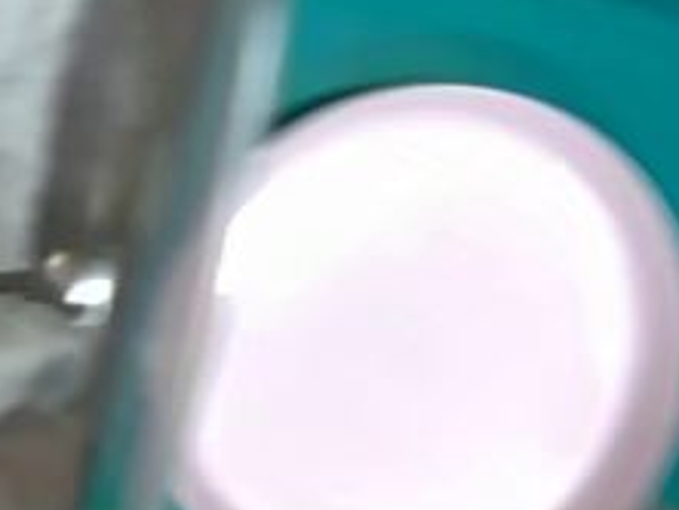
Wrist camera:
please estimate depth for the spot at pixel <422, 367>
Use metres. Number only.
0.357
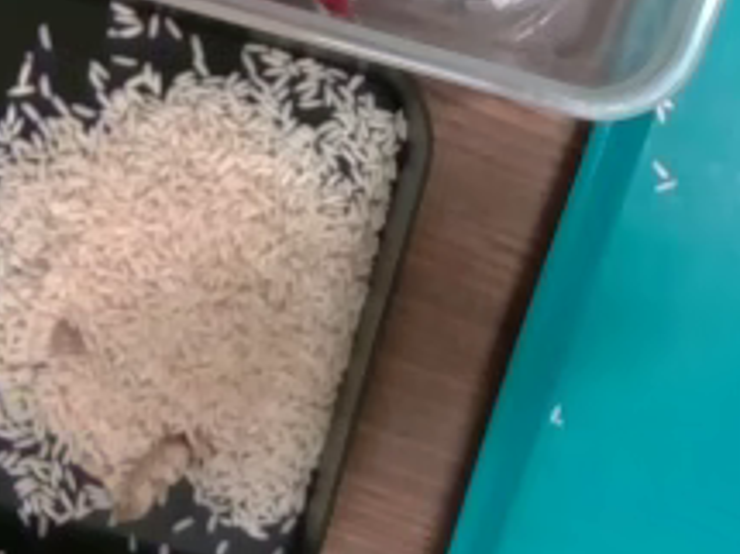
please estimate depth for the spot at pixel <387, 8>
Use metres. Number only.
0.284
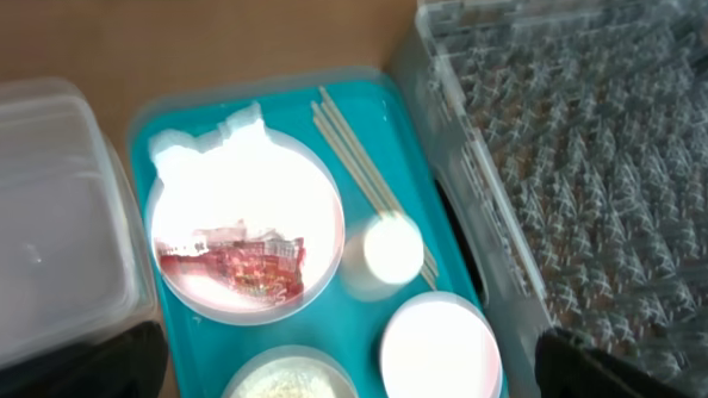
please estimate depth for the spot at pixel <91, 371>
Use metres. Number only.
0.068
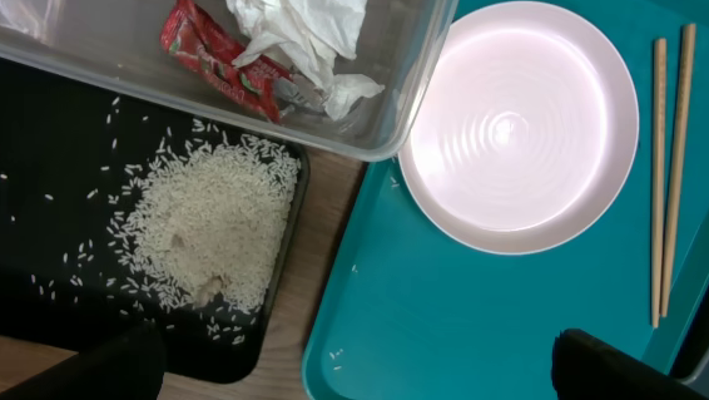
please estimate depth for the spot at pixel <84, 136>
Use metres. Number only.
0.303
